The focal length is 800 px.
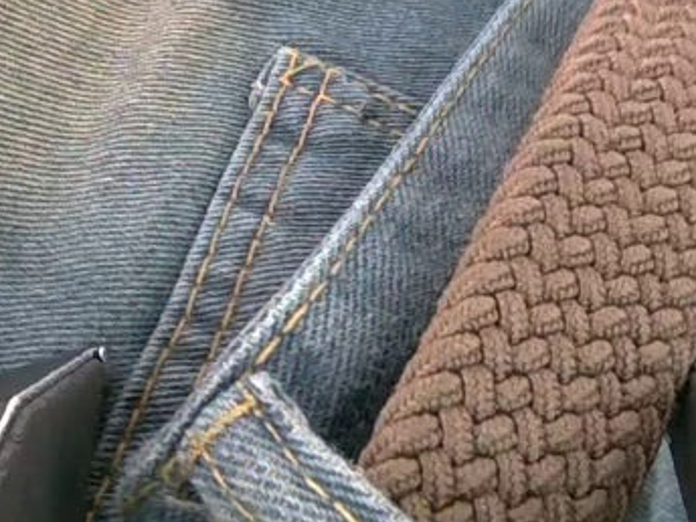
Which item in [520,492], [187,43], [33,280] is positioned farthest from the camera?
[187,43]

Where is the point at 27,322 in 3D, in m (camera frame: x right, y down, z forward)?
(-0.040, 0.008, 0.097)

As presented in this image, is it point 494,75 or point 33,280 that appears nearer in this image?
point 33,280

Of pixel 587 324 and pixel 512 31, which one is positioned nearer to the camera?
pixel 587 324

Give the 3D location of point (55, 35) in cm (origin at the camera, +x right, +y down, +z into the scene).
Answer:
(-4.2, -3.2, 11.5)

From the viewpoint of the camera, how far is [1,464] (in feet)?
0.216

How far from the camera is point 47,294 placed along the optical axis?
0.099 metres

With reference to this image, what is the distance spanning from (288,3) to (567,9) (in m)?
0.044

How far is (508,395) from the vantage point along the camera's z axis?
8.3 centimetres

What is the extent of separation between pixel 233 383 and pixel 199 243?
2.5 cm

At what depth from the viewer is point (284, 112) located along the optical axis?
11.8 centimetres

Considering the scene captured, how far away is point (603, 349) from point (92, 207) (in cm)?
6.7

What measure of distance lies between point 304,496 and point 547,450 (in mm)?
26

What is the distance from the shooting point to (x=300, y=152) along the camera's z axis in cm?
11.6

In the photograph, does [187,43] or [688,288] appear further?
[187,43]

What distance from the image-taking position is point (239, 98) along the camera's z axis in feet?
0.390

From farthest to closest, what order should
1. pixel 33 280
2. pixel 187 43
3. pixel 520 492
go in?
pixel 187 43, pixel 33 280, pixel 520 492

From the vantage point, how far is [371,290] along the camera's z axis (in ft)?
0.329

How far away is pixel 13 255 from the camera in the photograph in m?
0.099

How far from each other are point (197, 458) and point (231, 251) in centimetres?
3.5

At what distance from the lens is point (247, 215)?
4.35 inches

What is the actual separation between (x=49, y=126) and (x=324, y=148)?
3.9 centimetres

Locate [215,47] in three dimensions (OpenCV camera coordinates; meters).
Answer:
(-0.020, -0.032, 0.121)
